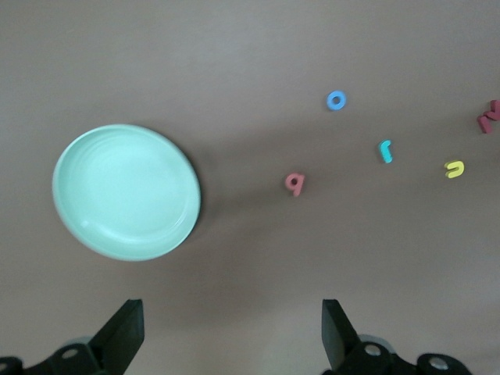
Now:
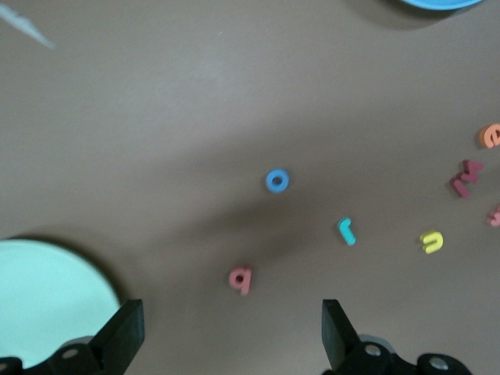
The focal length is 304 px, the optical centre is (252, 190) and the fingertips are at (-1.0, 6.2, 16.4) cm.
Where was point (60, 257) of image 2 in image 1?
[162, 144]
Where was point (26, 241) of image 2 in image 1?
[139, 126]
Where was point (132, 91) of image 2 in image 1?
[229, 11]
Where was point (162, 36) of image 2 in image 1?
out of view
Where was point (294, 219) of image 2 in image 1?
[345, 135]
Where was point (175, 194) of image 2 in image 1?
[251, 104]
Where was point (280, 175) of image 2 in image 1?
[339, 96]
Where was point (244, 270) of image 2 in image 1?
[299, 175]
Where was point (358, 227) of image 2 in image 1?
[395, 149]
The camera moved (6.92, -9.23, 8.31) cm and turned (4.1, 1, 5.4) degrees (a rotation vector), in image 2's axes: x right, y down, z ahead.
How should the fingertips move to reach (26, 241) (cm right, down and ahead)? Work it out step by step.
In image 1: (139, 126)
Lens distortion: small
Corrected for the turn = (139, 126) rotated by (-4.1, -1, -5.4) degrees = (130, 159)
Disparity in x = 130 - 26 = 104 px
Pixels from centre = 130 - 252 = -122 px
Depth = (focal length × move right - pixels from centre × move ahead) / disparity = (304 × 6.92 - (-122) × 8.31) / 104 = (2103.68 - (-1013.82)) / 104 = 3117.5 / 104 = 30.0 cm
Right of the camera ≈ -22.6 cm
Down from the camera ≈ 5.0 cm
Offset = (right, down, depth) - fingertips = (-22.6, 5.0, 30.0) - (-1.0, 6.2, 16.4) = (-21.6, -1.2, 13.6) cm
If I closed now, would that point be between the fingertips? no
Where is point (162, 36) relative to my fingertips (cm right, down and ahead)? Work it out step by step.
In image 1: out of view, so can't triangulate
Estimated depth ≈ 29.7 cm
Right of the camera ≈ -8.9 cm
Down from the camera ≈ -15.3 cm
Offset = (right, down, depth) - fingertips = (-8.9, -15.3, 29.7) - (-1.0, 6.2, 16.4) = (-7.9, -21.5, 13.3) cm
If I closed now, would that point be between the fingertips? no
